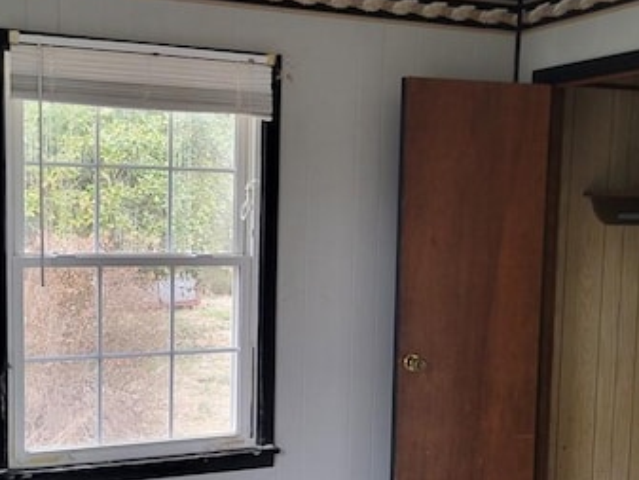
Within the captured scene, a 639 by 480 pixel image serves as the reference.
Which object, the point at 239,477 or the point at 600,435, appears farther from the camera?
the point at 600,435

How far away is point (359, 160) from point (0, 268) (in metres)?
1.37

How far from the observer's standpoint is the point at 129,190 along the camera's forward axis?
305 centimetres

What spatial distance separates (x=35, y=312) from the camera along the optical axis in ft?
9.56

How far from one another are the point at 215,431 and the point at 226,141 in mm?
1030

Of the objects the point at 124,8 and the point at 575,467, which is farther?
the point at 575,467

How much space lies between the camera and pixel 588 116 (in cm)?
394

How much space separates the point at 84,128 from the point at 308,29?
0.90 meters

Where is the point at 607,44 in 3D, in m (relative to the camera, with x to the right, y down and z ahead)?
(1.00, -0.67, 3.40)

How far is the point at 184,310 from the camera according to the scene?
125 inches

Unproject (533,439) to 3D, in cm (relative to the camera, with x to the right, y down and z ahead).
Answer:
(83, 78, 363)

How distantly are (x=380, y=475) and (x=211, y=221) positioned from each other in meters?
1.21

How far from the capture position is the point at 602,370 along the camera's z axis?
158 inches

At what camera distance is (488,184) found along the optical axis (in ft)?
11.4

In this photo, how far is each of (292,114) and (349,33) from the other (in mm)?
382

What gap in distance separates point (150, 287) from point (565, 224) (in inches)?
69.4

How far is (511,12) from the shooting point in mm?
3747

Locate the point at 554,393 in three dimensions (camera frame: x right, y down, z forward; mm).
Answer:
(967, 639, 3886)

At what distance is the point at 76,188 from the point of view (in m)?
2.96

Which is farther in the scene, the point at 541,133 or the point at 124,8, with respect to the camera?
the point at 541,133

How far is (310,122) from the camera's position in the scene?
3358mm
